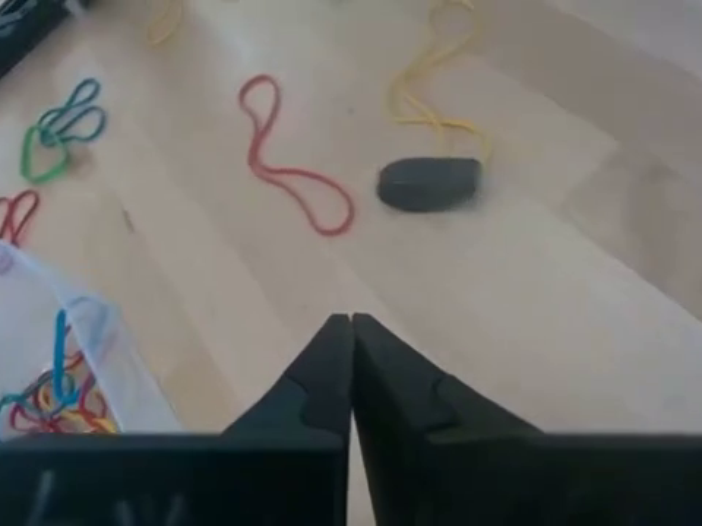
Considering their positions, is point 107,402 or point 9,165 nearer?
point 107,402

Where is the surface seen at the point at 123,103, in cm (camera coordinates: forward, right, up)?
(38.2, -19.1, 13.5)

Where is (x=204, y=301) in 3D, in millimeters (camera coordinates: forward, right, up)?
(284, -90, -24)

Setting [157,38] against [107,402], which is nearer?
[107,402]

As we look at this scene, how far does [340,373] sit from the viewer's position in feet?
0.245

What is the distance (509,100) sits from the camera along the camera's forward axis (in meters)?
0.272

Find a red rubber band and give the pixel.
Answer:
(255,157)

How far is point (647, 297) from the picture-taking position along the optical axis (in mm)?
216

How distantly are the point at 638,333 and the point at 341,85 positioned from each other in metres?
0.220

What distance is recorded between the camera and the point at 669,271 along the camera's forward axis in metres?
0.217

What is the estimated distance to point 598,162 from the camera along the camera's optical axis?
24.3 cm

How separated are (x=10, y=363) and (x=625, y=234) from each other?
0.386m

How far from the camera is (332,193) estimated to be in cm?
28.5

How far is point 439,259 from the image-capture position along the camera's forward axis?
0.820 feet

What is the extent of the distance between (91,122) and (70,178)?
2.18 inches

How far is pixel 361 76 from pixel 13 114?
355mm

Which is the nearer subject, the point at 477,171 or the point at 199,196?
the point at 477,171

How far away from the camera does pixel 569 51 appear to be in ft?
0.890
